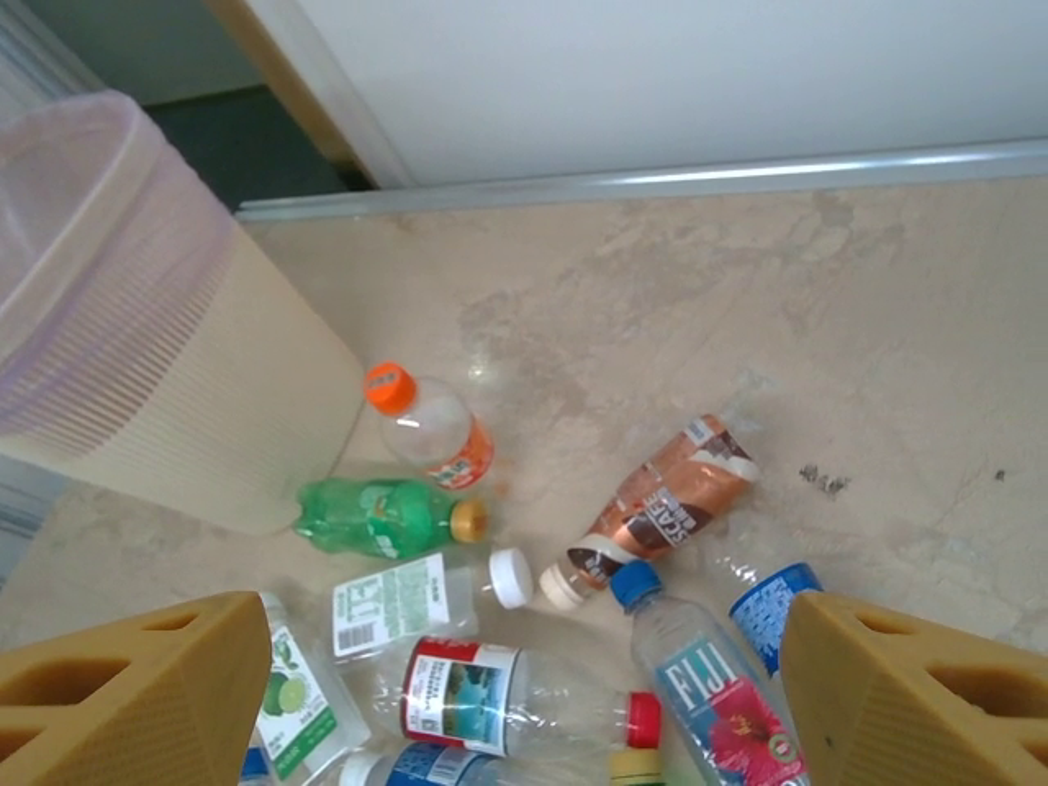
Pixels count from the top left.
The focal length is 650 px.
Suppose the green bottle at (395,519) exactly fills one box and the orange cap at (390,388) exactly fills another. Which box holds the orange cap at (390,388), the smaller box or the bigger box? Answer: the smaller box
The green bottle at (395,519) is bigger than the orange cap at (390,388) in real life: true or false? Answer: true
